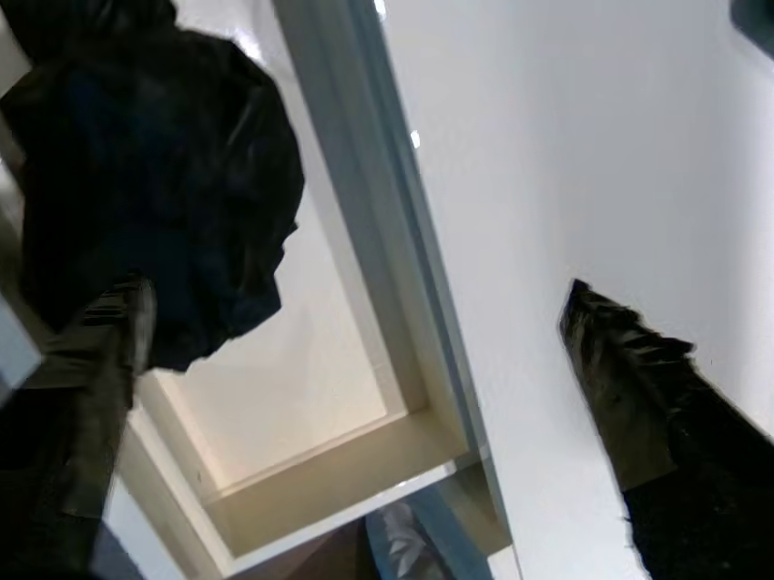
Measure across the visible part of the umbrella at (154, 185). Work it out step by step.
Actual size ≈ 14.5 cm
Edges: (20, 185), (303, 185)
Size in pixels = 303 - 20 = 283 px
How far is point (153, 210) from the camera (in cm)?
26.7
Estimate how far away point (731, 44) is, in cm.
27.1
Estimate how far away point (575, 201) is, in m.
0.283
